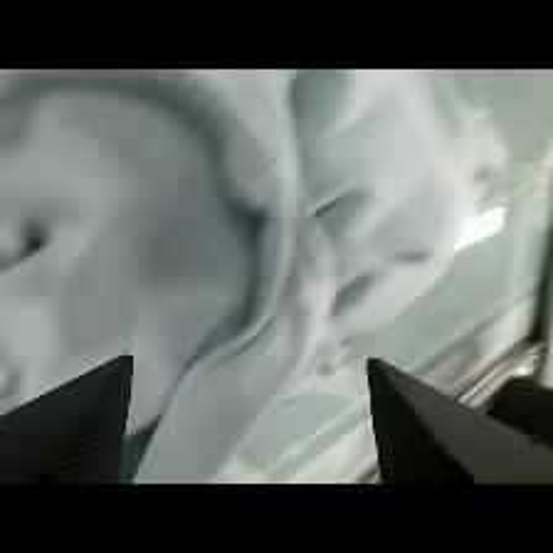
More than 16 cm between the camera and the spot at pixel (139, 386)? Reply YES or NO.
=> YES
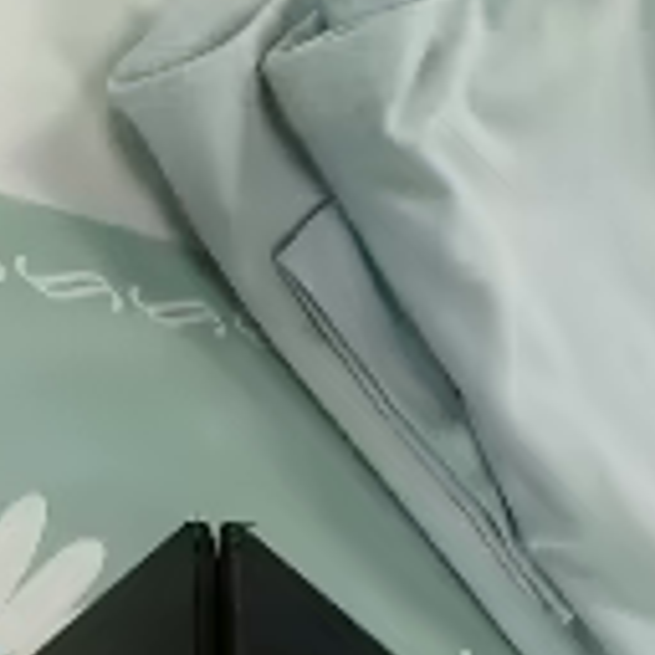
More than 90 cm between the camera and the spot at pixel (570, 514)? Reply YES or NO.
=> NO
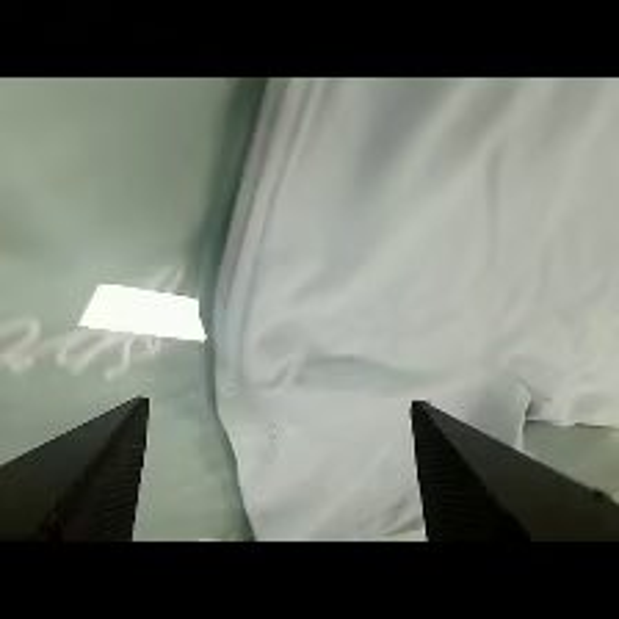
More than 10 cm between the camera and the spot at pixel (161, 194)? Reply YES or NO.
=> YES
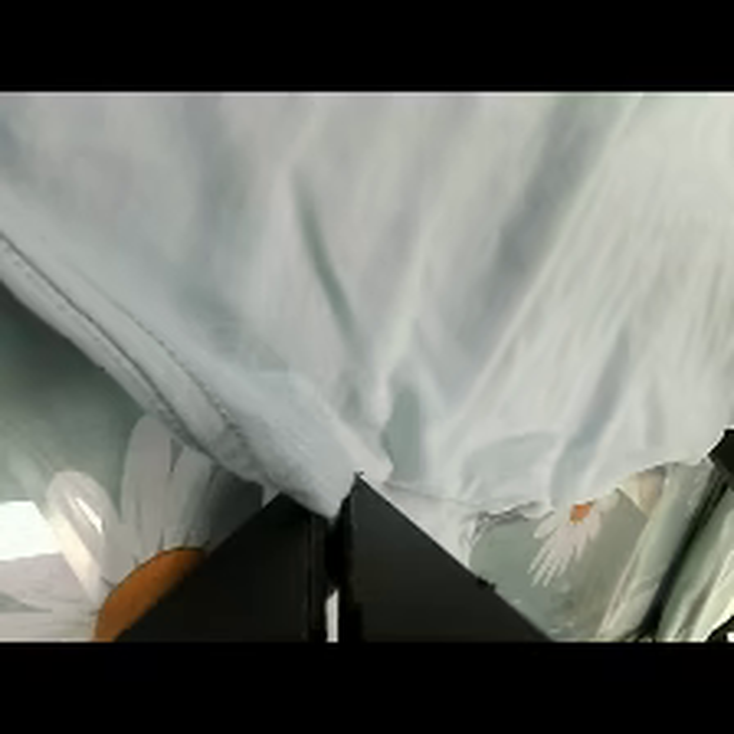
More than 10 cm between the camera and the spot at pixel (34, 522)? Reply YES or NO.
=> YES
